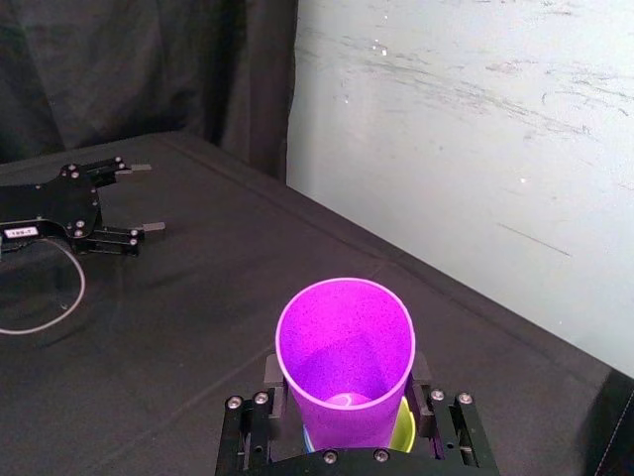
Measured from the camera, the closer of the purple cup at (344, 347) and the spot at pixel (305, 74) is the purple cup at (344, 347).
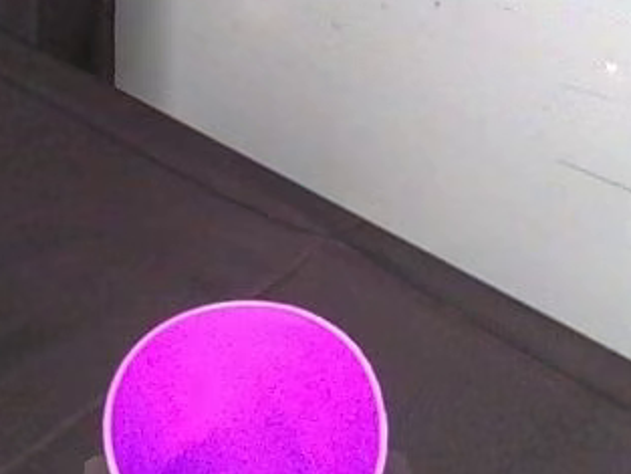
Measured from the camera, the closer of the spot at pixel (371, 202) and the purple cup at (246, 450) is the purple cup at (246, 450).
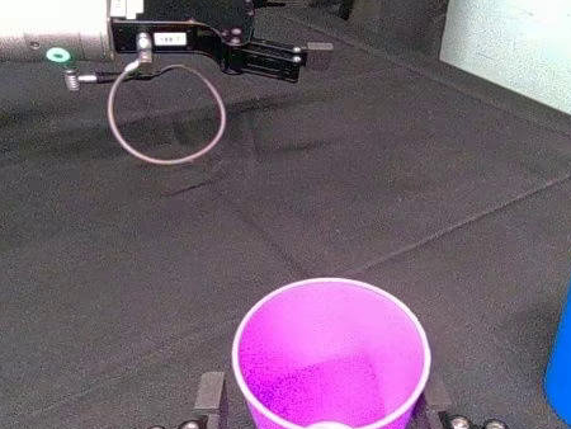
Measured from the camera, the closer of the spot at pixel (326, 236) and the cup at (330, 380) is the cup at (330, 380).
